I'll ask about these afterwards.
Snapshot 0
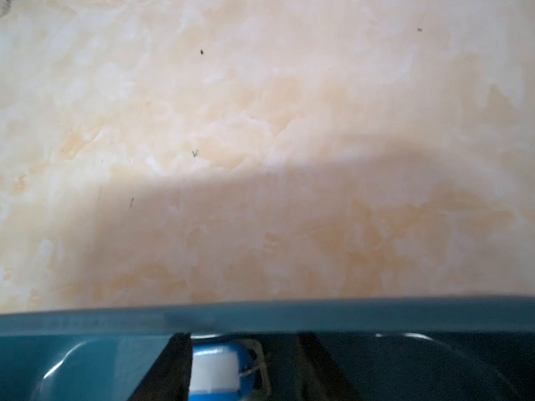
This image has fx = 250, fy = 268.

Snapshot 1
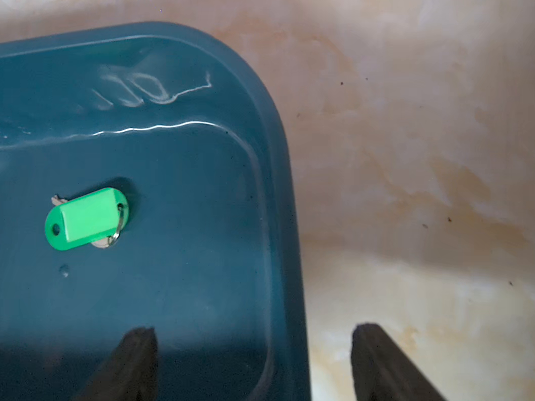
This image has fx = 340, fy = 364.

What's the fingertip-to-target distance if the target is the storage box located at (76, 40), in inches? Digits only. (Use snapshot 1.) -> 4.5
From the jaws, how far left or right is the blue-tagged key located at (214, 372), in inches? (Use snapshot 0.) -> left: 0.5
